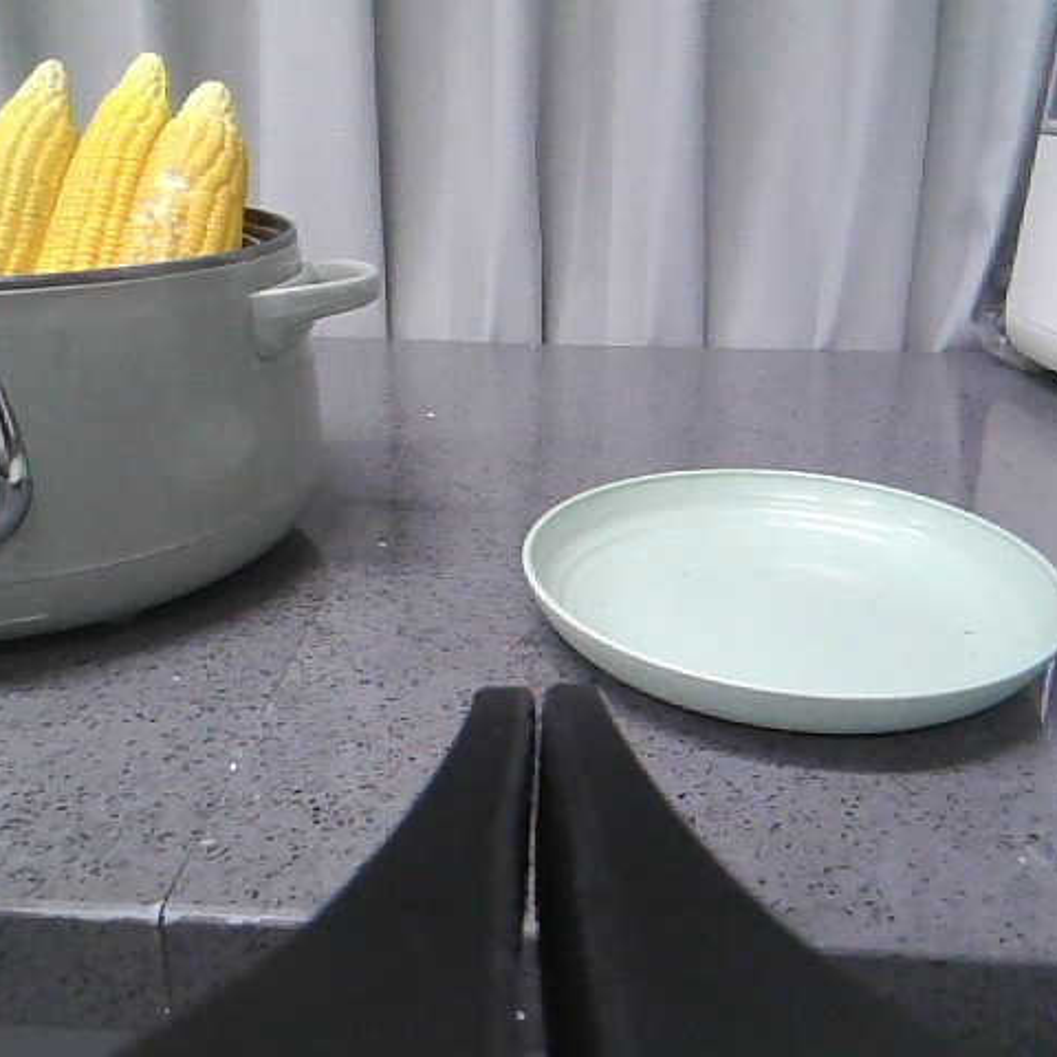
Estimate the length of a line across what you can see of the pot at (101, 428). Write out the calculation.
Physical size ≈ 12.1 cm
Opposite edges: (74, 273), (135, 611)
Size in the image = √((135 − 74)² + (611 − 273)²) = 343 px
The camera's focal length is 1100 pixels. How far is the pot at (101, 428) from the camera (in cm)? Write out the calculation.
Distance from the camera = focal length × physical size / size in the image = 1100 × 12.1 / 343 = 38.8 cm
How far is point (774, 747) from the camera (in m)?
0.35
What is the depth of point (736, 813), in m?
0.32
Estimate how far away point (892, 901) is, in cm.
28.6
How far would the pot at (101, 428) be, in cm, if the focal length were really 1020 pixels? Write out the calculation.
Distance from the camera = focal length × physical size / size in the image = 1020 × 12.1 / 343 = 36.0 cm
